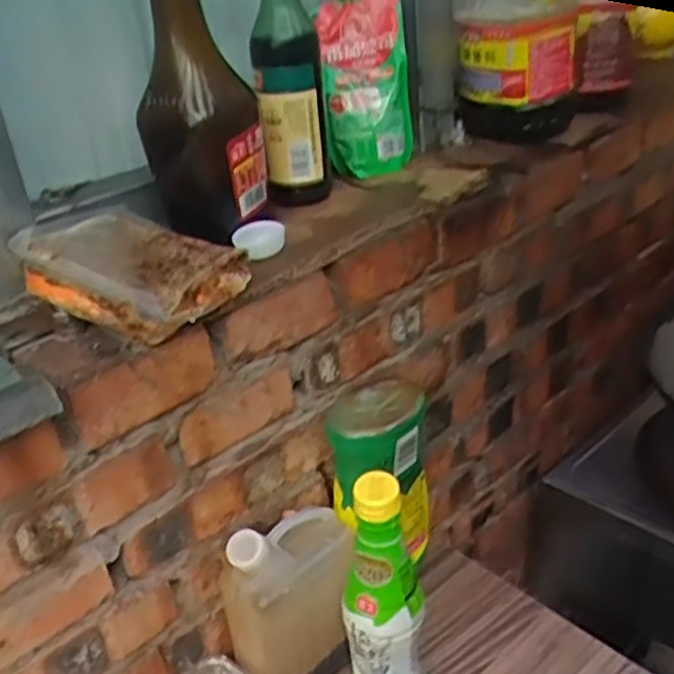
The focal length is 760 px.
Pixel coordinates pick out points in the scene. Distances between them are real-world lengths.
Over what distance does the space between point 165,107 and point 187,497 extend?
1.002ft

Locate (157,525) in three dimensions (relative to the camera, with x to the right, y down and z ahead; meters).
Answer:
(-0.138, 0.144, 0.576)

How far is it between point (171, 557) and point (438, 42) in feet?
2.056

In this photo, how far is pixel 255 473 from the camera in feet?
2.074

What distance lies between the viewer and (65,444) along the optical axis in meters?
0.503

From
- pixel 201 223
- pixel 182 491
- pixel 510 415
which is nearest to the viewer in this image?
pixel 182 491

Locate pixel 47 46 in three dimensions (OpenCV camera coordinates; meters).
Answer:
(-0.238, -0.239, 0.632)

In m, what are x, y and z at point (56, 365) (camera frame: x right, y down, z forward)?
(-0.192, 0.020, 0.518)

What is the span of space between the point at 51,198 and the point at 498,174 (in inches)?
16.61

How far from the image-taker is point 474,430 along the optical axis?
85.8 centimetres

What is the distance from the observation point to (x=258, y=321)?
587mm

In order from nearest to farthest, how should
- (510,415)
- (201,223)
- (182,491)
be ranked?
(182,491) < (201,223) < (510,415)

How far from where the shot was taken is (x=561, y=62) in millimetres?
818

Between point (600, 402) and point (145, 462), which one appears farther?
point (600, 402)

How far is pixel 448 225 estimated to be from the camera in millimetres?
735

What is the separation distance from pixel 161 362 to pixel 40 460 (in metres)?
0.104

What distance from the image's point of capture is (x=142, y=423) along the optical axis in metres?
0.535

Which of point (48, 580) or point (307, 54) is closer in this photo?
point (48, 580)

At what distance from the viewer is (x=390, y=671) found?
0.609 metres

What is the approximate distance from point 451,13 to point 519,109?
131 mm

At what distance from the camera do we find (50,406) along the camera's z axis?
0.458m

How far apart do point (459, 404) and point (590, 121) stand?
0.371m

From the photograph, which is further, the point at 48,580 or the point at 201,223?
the point at 201,223
